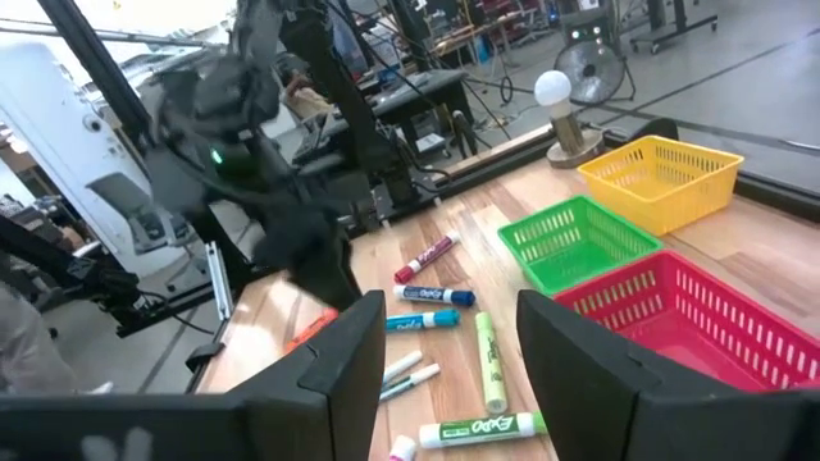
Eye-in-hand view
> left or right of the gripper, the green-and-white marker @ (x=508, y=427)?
Right.
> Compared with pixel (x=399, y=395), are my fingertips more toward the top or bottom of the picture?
Top.
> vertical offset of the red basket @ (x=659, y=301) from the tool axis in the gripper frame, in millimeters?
Down: 130 mm.
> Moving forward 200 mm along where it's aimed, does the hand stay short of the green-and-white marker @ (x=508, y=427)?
No.
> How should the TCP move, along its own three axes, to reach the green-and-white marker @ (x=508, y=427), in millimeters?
Right: 64 mm, down: 196 mm and forward: 150 mm.
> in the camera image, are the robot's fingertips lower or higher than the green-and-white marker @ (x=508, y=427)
Higher.
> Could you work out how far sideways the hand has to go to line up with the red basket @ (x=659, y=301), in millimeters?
Right: 209 mm.
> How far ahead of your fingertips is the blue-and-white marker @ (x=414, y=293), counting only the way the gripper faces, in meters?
0.372 m.
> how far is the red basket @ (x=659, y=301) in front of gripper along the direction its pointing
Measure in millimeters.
225 mm.
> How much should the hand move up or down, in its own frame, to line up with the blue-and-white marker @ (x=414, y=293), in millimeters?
Down: 203 mm.
